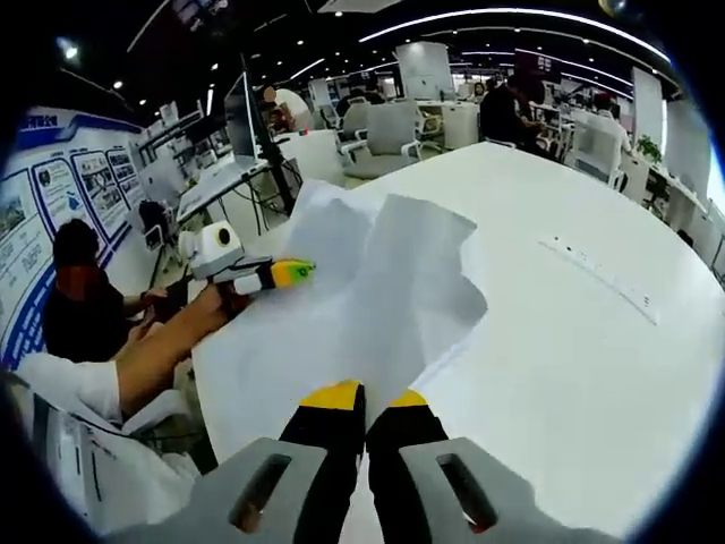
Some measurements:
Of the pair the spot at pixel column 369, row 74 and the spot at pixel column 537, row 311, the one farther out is the spot at pixel column 369, row 74.
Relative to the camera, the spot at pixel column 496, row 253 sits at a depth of 33.2 centimetres.
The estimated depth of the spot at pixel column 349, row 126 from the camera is 251.2 centimetres.
